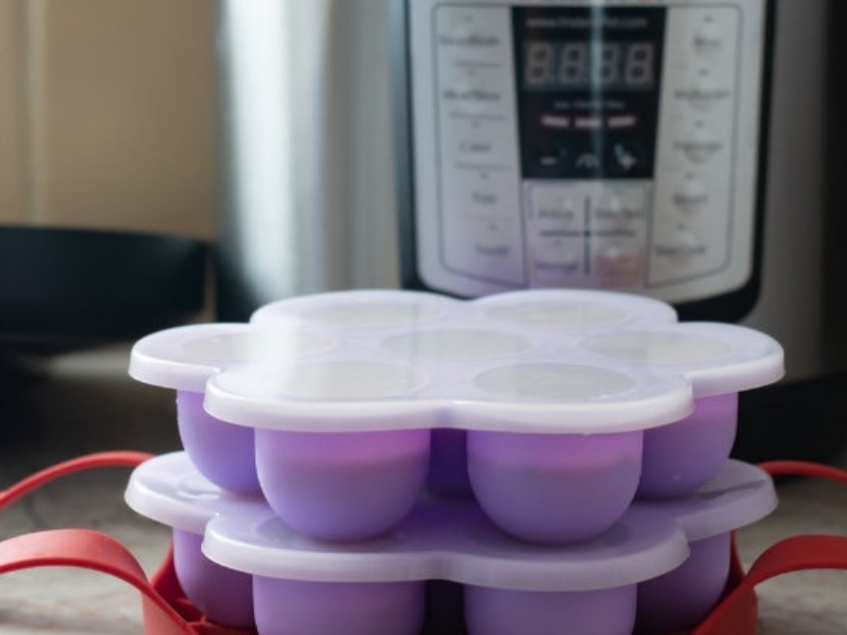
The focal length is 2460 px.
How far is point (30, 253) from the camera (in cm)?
105.4
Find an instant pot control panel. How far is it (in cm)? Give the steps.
Position in the image: (584, 124)
Opposite edges: (404, 87), (764, 152)
Size in the image = √((764 - 404)² + (152 - 87)²) = 366 px
Actual size ≈ 14.1 cm
Distance from the camera = focal length × actual size / size in the image = 2460 × 14.1 / 366 = 94.8 cm
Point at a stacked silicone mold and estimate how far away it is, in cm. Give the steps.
Position in the image: (457, 476)
Opposite edges: (132, 480), (759, 471)
Size in the image = √((759 - 132)² + (480 - 471)²) = 627 px
Actual size ≈ 19.4 cm
Distance from the camera = focal length × actual size / size in the image = 2460 × 19.4 / 627 = 76.1 cm
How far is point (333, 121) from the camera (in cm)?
95.8
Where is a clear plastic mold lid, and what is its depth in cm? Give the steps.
Position in the image: (459, 364)
Opposite edges: (129, 369), (779, 360)
Size in the image = √((779 - 129)² + (369 - 360)²) = 650 px
Actual size ≈ 20.7 cm
Distance from the camera = focal length × actual size / size in the image = 2460 × 20.7 / 650 = 78.3 cm
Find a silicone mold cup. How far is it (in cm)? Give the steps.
Position in the image: (555, 482)
Opposite edges: (471, 480), (638, 482)
Size in the image = √((638 - 471)² + (482 - 480)²) = 167 px
Actual size ≈ 5.1 cm
Distance from the camera = focal length × actual size / size in the image = 2460 × 5.1 / 167 = 75.1 cm
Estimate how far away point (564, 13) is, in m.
0.940
